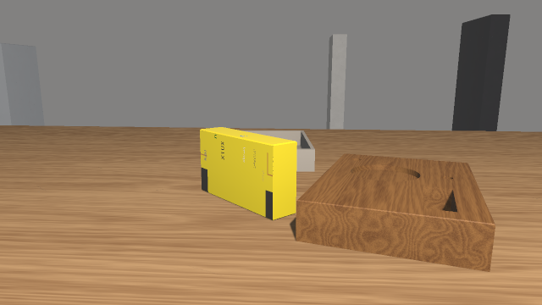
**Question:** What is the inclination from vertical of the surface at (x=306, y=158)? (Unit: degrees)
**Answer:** 0

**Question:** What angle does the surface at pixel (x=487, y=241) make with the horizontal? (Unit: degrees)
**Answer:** 90

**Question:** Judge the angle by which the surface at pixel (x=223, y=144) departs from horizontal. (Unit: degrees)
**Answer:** 90

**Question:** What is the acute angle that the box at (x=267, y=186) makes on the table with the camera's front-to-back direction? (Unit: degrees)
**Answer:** 40

